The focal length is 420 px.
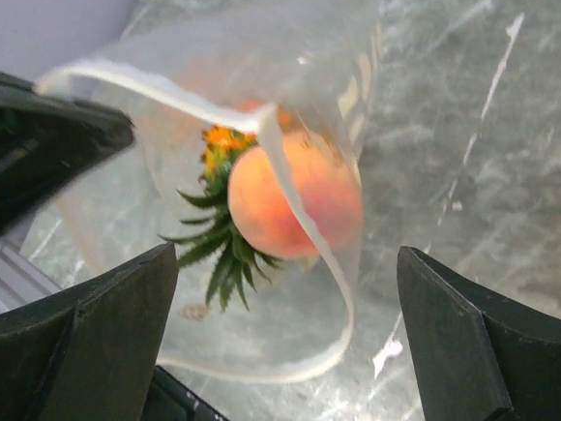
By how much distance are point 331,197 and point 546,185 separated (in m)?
0.192

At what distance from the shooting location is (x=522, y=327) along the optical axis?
0.073 meters

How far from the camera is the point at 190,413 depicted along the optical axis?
1.325 feet

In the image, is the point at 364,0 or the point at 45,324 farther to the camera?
the point at 364,0

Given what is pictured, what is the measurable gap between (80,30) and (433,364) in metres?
0.630

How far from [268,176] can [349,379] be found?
0.682ft

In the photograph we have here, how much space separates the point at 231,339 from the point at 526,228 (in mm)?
276

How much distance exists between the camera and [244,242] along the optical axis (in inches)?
10.35

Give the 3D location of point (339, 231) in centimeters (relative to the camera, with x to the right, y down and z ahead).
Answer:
(3.3, 1.2, 23.7)

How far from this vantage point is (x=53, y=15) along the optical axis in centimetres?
54.5

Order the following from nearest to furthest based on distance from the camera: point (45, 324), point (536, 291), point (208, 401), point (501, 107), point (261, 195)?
point (45, 324), point (261, 195), point (536, 291), point (501, 107), point (208, 401)

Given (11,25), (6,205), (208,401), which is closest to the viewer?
(6,205)

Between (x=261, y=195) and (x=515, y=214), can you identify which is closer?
(x=261, y=195)

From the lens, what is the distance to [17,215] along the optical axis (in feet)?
0.535

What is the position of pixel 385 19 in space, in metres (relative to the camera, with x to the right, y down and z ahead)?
(0.104, -0.189, 0.406)

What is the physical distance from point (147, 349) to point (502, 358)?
0.094 meters

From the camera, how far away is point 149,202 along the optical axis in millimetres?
499

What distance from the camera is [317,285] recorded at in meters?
0.378

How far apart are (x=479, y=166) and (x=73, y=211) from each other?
0.490 meters

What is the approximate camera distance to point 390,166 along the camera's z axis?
0.370 metres

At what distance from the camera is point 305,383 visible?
1.192 feet

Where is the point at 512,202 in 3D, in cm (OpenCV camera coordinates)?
(18.1, -0.6, 31.6)

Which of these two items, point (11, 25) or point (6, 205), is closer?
point (6, 205)
